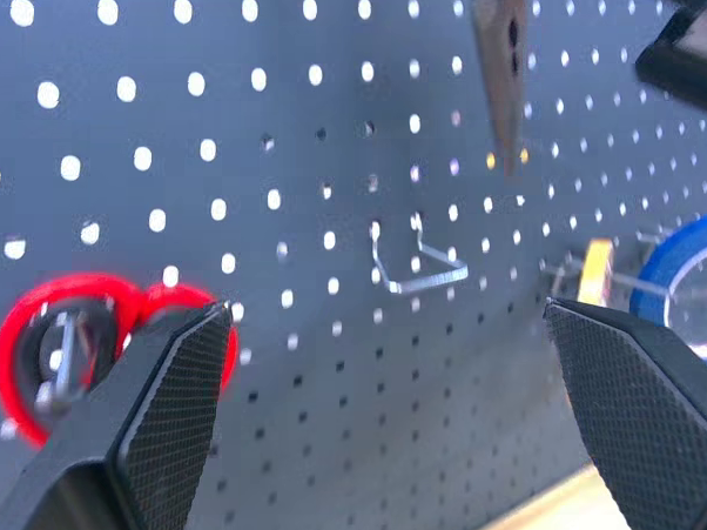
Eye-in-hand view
Work out how far pixel (599, 112) is from the camera's viewpoint. Tell me briefly. Maybe 10.1 inches.
Work out how far pixel (221, 514) is from the camera's viewpoint. Tell me briefly. Maybe 9.0 inches.
Work out how far pixel (320, 201) is from the camera's viewpoint. Tell me briefly. Maybe 7.9 inches.
Work out how far pixel (113, 39) is from the camera's viewpoint. Tell me briefly. Maybe 5.9 inches.
